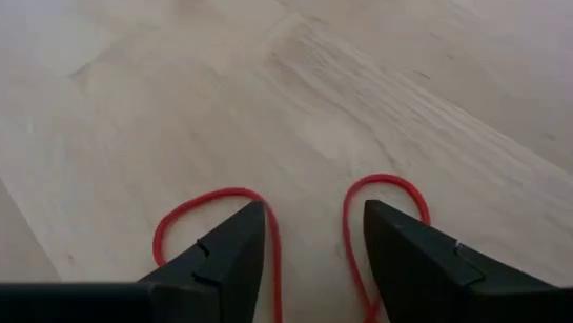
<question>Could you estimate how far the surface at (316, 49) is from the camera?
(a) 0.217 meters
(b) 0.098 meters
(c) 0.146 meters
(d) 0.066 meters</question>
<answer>(b) 0.098 meters</answer>
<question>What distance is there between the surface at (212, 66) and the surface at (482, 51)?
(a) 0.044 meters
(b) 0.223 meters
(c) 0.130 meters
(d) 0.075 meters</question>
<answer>(d) 0.075 meters</answer>
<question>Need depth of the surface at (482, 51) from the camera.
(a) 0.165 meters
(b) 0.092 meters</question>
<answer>(b) 0.092 meters</answer>
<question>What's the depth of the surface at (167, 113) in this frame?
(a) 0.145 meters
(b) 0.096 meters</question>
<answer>(b) 0.096 meters</answer>
